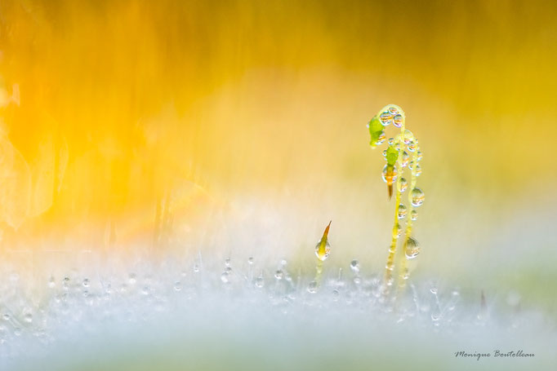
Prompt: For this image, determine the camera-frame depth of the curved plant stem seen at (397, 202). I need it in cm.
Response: 7

